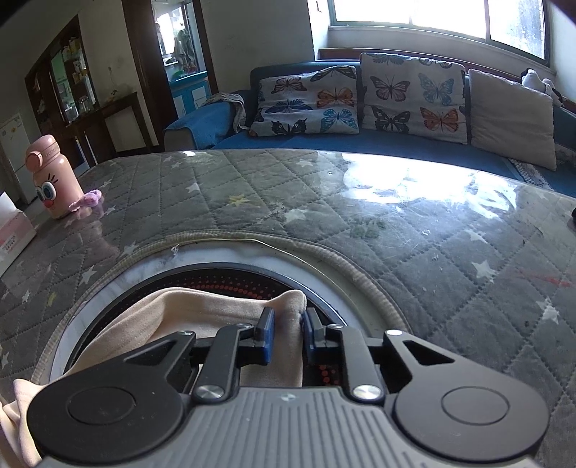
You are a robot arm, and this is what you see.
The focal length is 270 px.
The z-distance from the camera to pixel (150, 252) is 23 cm.
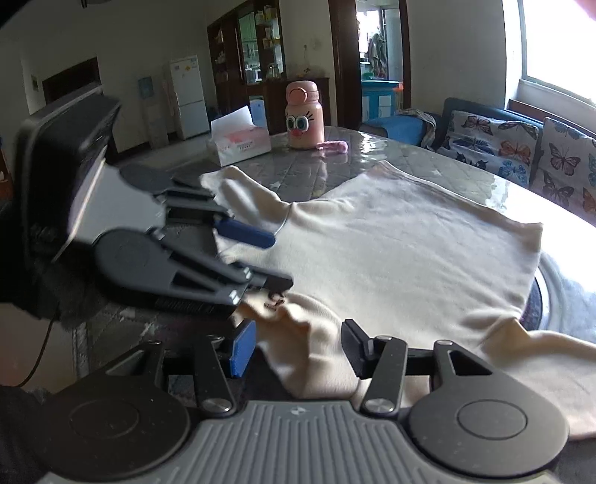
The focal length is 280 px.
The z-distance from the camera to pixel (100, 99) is 11 cm.
